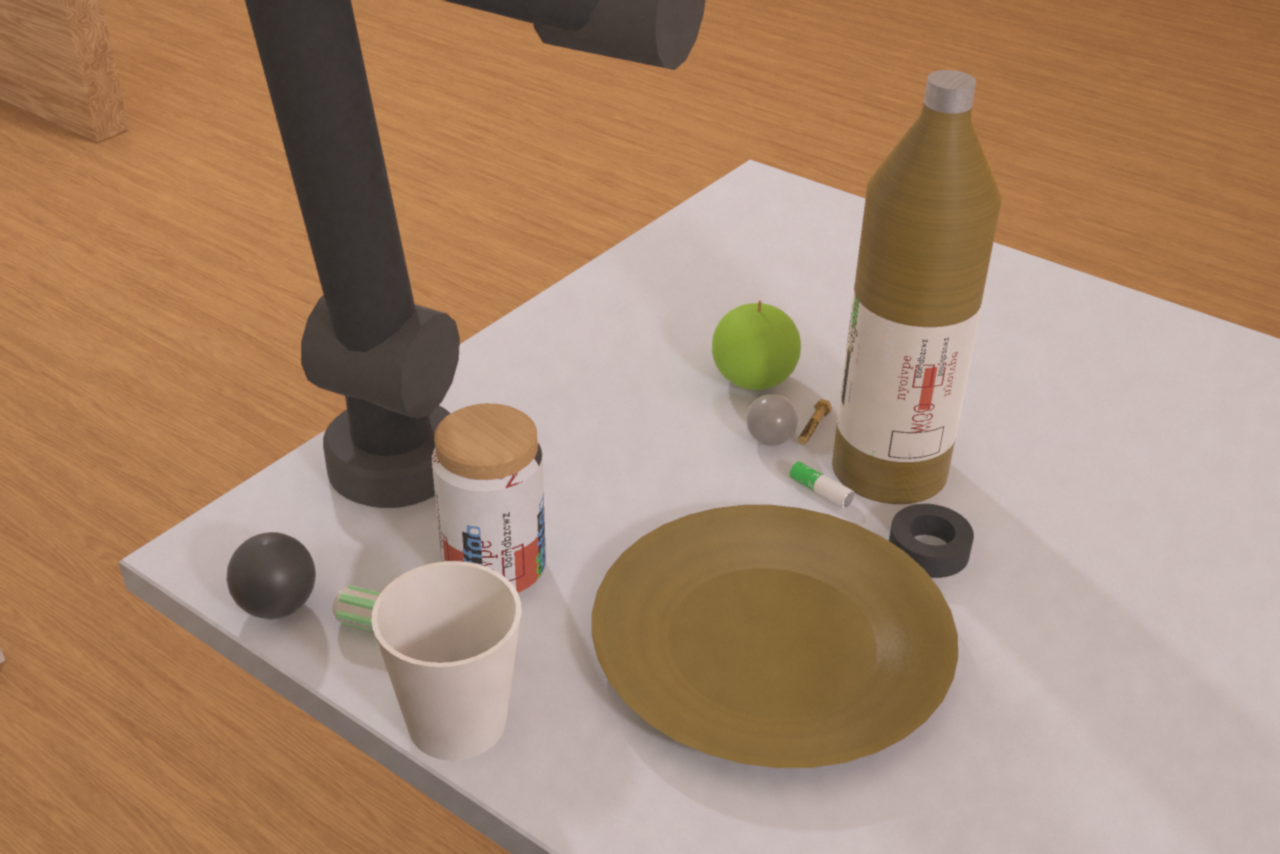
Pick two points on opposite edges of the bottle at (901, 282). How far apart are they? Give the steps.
True size ≈ 8.6 cm
Opposite edges: (856, 274), (982, 298)
Size in pixels = √((982 − 856)² + (298 − 274)²) = 128 px
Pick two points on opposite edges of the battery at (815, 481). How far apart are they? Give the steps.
True size ≈ 5.2 cm
Opposite edges: (792, 468), (851, 501)
Size in pixels = √((851 − 792)² + (501 − 468)²) = 68 px
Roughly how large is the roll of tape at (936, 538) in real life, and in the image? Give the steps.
True size ≈ 5.9 cm
Opposite edges: (903, 509), (966, 563)
Size in pixels = √((966 − 903)² + (563 − 509)²) = 83 px
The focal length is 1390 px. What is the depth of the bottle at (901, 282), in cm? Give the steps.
Depth = focal length × true size / size in pixels = 1390 × 8.6 / 128 = 93.4 cm
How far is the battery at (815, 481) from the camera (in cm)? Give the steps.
Depth = focal length × true size / size in pixels = 1390 × 5.2 / 68 = 106.3 cm
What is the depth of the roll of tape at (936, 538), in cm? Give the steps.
Depth = focal length × true size / size in pixels = 1390 × 5.9 / 83 = 98.8 cm
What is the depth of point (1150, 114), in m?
3.211
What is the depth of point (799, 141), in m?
3.067
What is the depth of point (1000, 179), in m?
2.937
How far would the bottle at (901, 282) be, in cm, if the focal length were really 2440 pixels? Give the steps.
Depth = focal length × true size / size in pixels = 2440 × 8.6 / 128 = 163.9 cm
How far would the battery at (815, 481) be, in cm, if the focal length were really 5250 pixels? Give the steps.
Depth = focal length × true size / size in pixels = 5250 × 5.2 / 68 = 401.5 cm
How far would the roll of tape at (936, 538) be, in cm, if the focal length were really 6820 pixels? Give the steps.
Depth = focal length × true size / size in pixels = 6820 × 5.9 / 83 = 484.8 cm
